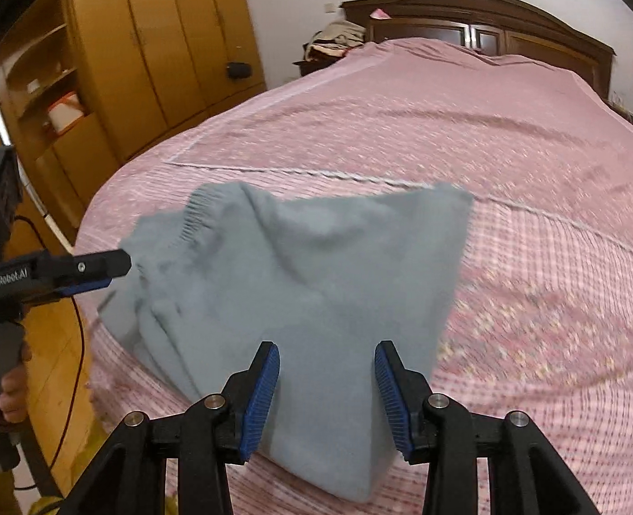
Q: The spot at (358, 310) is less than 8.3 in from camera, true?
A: yep
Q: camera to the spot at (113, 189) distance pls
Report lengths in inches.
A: 16.5 in
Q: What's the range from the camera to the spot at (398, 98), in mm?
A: 452 mm
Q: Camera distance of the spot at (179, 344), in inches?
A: 6.2 in
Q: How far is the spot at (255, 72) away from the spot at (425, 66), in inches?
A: 67.5 in
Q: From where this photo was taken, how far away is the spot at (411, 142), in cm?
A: 29.8 cm
